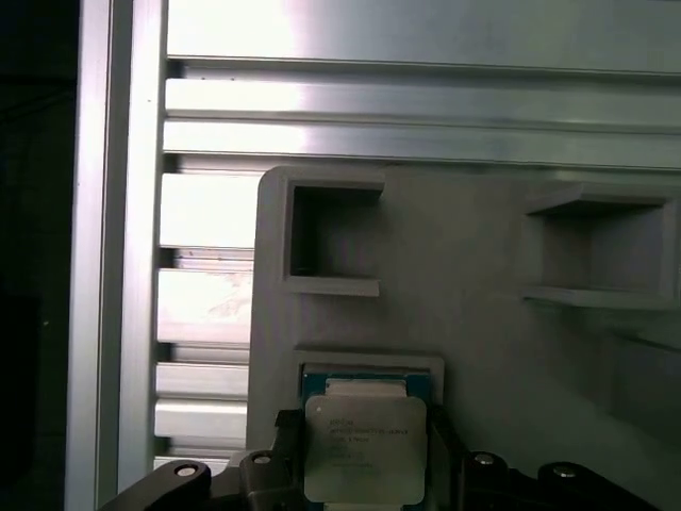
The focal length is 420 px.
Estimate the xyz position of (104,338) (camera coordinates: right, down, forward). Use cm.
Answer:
(-10.0, 3.3, 17.9)

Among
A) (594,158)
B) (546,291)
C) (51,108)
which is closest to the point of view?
(546,291)

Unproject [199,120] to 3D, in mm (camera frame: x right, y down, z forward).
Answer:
(-59, -59, 178)

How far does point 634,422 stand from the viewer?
153mm

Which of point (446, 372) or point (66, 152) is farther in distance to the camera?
point (66, 152)

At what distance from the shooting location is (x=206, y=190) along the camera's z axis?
178mm

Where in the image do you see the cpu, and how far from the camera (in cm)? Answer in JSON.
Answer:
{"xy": [364, 446], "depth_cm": 14.6}

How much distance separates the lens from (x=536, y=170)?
0.177m

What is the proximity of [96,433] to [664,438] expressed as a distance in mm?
217

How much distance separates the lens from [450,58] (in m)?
0.176

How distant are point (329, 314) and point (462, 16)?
0.448ft

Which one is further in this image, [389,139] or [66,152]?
[66,152]

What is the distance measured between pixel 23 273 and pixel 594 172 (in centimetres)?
122.8

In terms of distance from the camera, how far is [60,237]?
102.6 cm

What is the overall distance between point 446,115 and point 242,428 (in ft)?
0.517

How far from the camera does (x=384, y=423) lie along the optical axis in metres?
0.146

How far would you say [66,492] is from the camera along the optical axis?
178 millimetres

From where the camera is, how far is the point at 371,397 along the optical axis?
0.147 m
